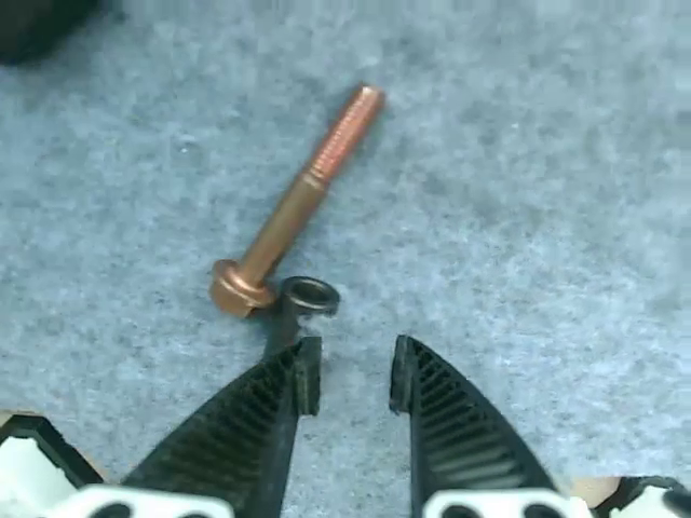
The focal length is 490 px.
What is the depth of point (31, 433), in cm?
17.2
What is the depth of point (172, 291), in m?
0.15
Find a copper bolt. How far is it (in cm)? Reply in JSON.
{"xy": [239, 290], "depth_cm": 13.7}
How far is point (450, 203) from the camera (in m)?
0.14
